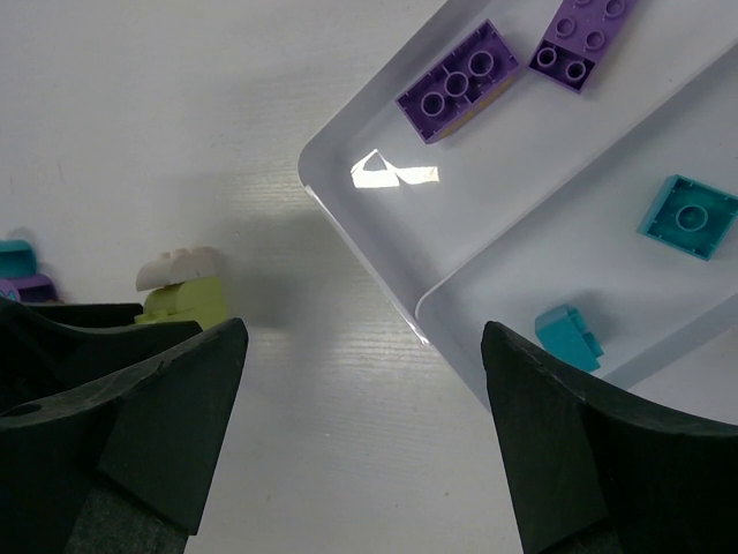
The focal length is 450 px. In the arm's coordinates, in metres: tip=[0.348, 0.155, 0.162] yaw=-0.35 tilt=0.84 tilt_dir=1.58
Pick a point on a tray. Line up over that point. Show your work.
Tray: at (423, 212)
Where the gripper would land: (452, 282)
Gap right in the image ≈ -0.019 m
Gap up in the image ≈ 0.042 m
Image right, in the arm's axes = (cos(yaw), sin(yaw)) = (cos(-0.35), sin(-0.35)) = (0.939, -0.343)
Image up, in the arm's axes = (-sin(yaw), cos(yaw)) = (0.343, 0.939)
Move = gap right × image right + gap up × image up = -0.019 × (0.939, -0.343) + 0.042 × (0.343, 0.939) = (-0.003, 0.046) m
New position = tip + move = (0.348, 0.155) + (-0.003, 0.046) = (0.345, 0.201) m
Length of the move = √((-0.003)² + 0.046²) = 0.046 m
Lined up before the move (within 0.02 m)? 0.046 ≥ 0.02, so no
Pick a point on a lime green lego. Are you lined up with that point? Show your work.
Lime green lego: at (193, 300)
Where the gripper would land: (452, 282)
Gap right in the image ≈ -0.175 m
Gap up in the image ≈ -0.018 m
Image right, in the arm's axes = (cos(yaw), sin(yaw)) = (cos(-0.35), sin(-0.35)) = (0.939, -0.343)
Image up, in the arm's axes = (-sin(yaw), cos(yaw)) = (0.343, 0.939)
Move = gap right × image right + gap up × image up = -0.175 × (0.939, -0.343) + (-0.018) × (0.343, 0.939) = (-0.170, 0.043) m
New position = tip + move = (0.348, 0.155) + (-0.170, 0.043) = (0.178, 0.198) m
Length of the move = √((-0.170)² + 0.043²) = 0.175 m
Lined up (within 0.02 m)? 0.175 ≥ 0.02, so no
